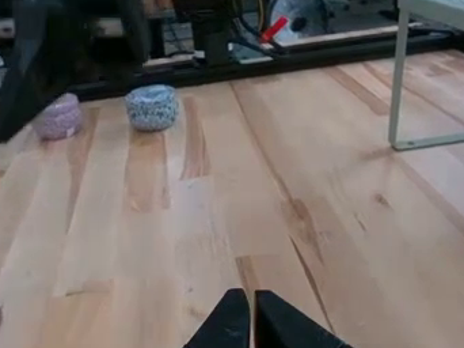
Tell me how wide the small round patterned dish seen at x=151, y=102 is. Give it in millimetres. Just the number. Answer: 57
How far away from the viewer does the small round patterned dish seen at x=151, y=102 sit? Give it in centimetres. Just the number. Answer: 50.2
